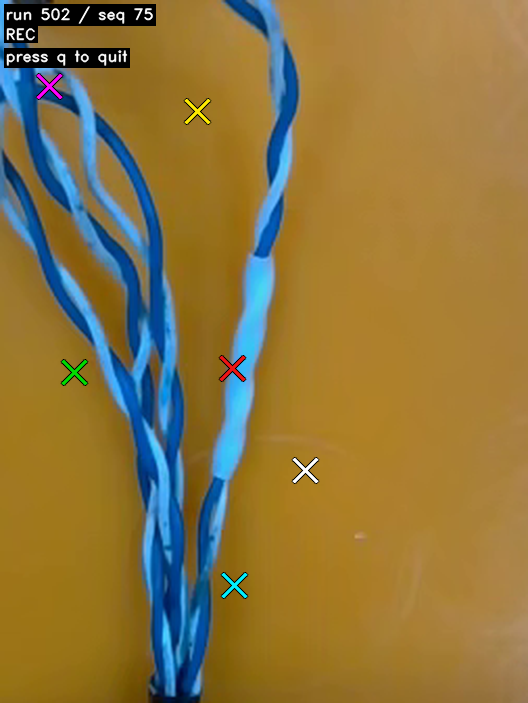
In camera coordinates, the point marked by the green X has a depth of 81 millimeters.
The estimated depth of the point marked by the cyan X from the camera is 88 millimeters.
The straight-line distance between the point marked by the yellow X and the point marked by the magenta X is 14 millimeters.
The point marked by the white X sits 85 millimeters from the camera.
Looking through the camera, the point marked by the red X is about 82 millimeters away.
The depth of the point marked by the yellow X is 76 millimeters.
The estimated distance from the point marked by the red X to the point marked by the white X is 13 millimeters.
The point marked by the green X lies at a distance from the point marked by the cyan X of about 29 millimeters.
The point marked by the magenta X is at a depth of 74 millimeters.
